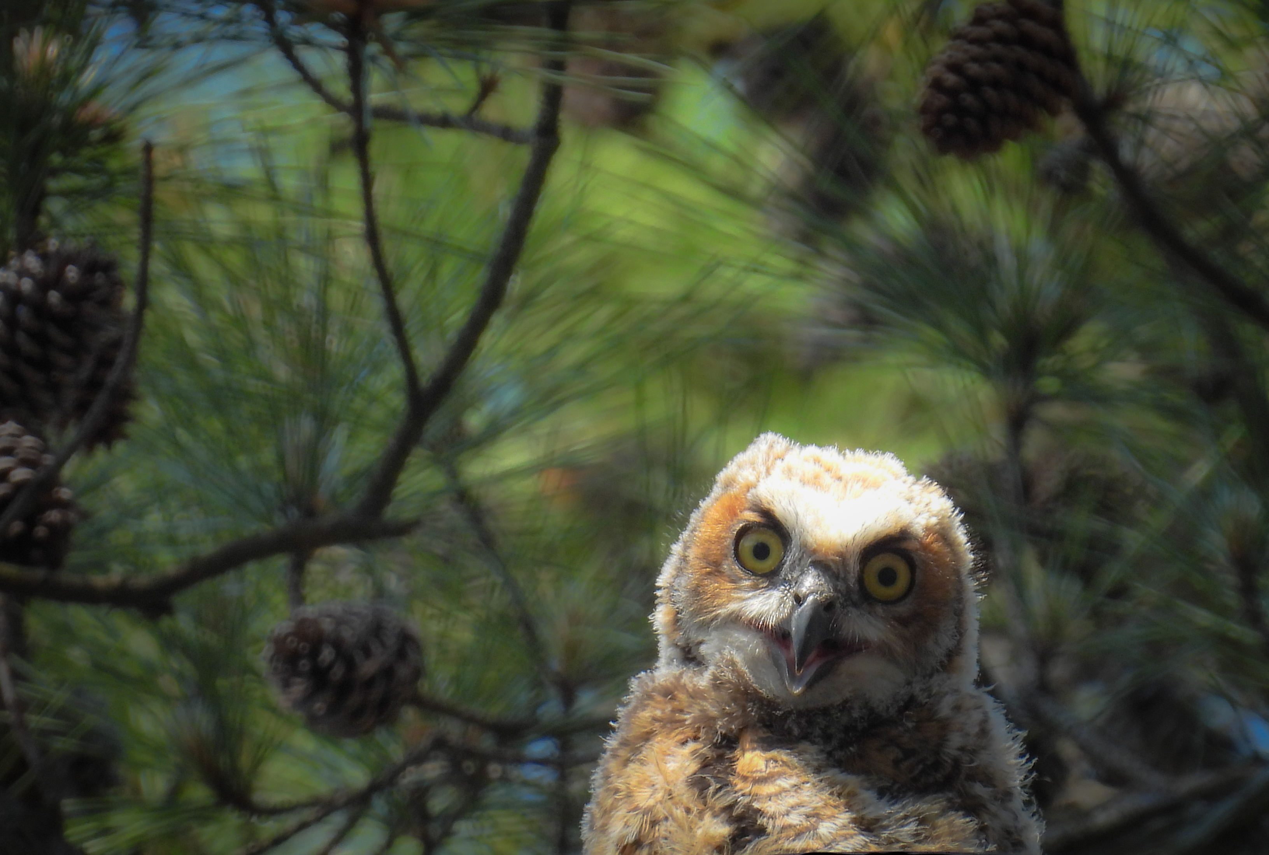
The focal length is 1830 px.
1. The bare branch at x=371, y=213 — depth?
Roughly 82 cm.
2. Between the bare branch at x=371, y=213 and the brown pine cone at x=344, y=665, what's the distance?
Roughly 22 cm.
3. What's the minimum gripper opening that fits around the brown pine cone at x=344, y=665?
Roughly 6 cm.
